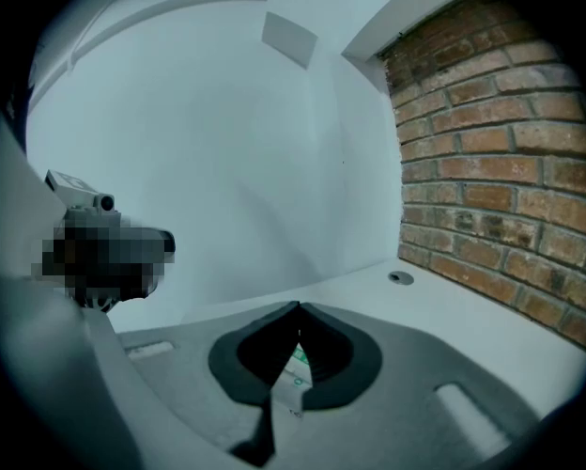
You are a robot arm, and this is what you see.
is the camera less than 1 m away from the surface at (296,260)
Yes.

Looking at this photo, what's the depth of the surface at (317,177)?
Approximately 0.459 m.

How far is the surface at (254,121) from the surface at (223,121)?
Approximately 0.099 m.

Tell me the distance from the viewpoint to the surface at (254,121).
Approximately 0.375 m.

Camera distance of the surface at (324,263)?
Approximately 0.511 m.

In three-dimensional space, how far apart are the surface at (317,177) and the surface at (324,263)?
Approximately 0.309 m.

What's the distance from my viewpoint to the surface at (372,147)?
Approximately 0.322 m.

